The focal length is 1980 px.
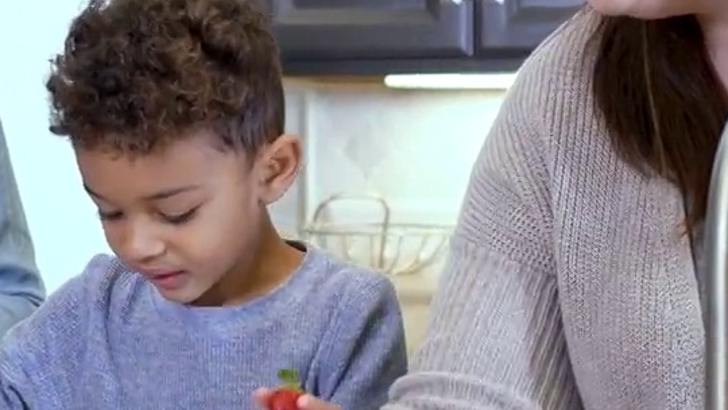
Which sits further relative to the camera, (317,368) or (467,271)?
(317,368)

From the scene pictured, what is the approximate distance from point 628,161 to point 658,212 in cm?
4

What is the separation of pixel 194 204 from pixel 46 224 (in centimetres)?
157

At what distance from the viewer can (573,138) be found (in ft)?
4.64

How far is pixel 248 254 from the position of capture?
174 cm

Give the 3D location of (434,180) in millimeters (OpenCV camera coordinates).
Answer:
(121, -43, 3428)

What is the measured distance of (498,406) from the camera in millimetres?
1371

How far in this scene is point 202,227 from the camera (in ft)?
5.52

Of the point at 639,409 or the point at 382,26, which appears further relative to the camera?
the point at 382,26

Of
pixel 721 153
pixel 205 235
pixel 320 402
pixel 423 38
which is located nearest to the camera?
pixel 721 153

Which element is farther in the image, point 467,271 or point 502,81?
point 502,81

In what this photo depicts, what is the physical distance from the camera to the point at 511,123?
1459 millimetres

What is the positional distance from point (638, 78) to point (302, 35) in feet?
5.85

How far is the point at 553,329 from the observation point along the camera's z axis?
4.64ft

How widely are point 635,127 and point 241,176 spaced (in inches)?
17.8

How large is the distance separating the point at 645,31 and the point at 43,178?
1.94 meters

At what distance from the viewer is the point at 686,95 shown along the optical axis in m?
1.39

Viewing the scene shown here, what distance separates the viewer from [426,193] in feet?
11.3

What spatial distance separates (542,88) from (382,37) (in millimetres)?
1708

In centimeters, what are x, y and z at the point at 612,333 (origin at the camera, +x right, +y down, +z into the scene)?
(17, 9, 136)

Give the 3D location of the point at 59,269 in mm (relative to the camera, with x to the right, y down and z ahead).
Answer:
(-494, 104, 3198)

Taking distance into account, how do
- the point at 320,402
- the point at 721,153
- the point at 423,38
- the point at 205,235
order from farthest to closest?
1. the point at 423,38
2. the point at 205,235
3. the point at 320,402
4. the point at 721,153

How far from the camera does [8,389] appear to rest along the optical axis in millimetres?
1762
